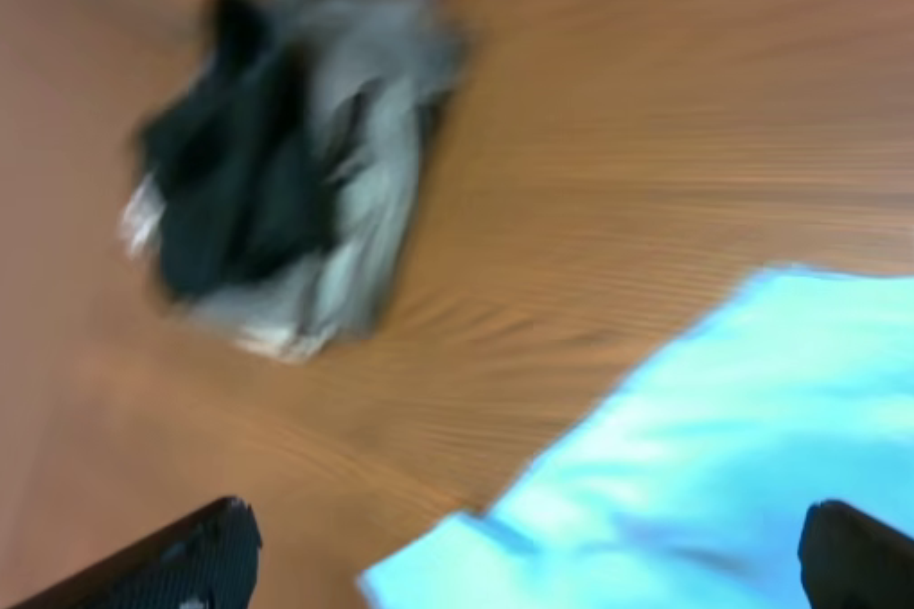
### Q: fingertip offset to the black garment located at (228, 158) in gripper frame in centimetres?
21.3 centimeters to the left, 0.2 centimeters up and 34.4 centimeters forward

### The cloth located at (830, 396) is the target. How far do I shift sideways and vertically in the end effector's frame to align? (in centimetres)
14.3 centimeters to the right and 7.9 centimeters down

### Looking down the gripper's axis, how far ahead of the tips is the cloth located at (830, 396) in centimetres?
Approx. 16.5 centimeters

